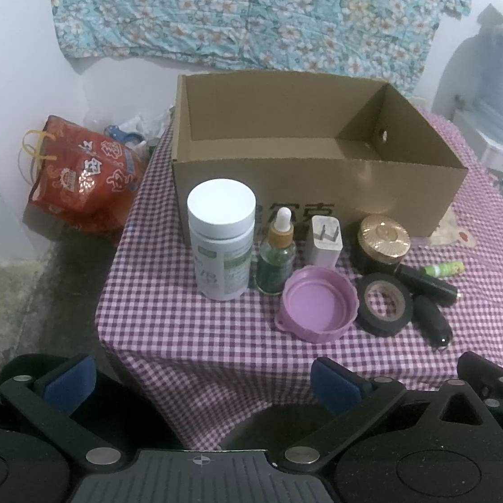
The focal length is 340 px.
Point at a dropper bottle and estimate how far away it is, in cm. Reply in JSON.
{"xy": [277, 250], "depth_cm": 25.9}
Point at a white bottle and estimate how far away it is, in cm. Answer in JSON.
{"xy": [220, 206], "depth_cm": 22.6}
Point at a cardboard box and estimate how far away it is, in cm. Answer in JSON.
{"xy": [342, 147], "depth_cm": 43.1}
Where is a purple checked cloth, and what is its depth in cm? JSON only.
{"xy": [213, 363], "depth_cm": 26.9}
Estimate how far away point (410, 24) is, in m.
0.646
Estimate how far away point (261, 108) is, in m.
0.407
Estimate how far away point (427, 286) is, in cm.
27.6
